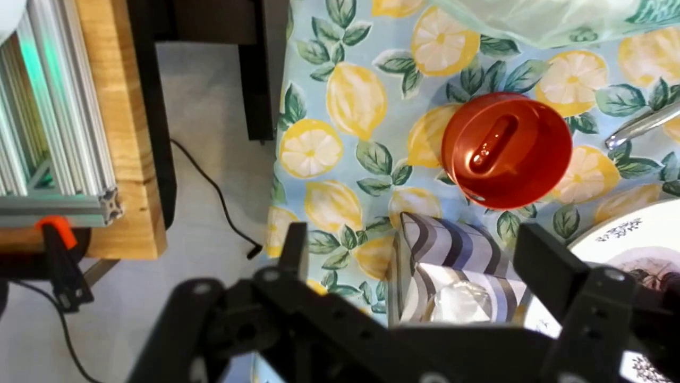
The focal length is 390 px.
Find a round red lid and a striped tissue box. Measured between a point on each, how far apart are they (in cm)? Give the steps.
Round red lid: at (537, 154), depth ≈ 44.0 cm
Striped tissue box: at (451, 244), depth ≈ 42.4 cm
Offset in the image plane ≈ 14.2 cm
Depth offset = 44.0 − 42.4 = 1.6 cm
Distance = √(offset in the image plane² + depth offset²) = √(14.2² + 1.6²) = 14.3 cm
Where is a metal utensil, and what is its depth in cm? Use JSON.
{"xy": [645, 124], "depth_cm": 44.4}
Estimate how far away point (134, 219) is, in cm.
44.9
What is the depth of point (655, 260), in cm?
49.6
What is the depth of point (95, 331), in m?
1.529
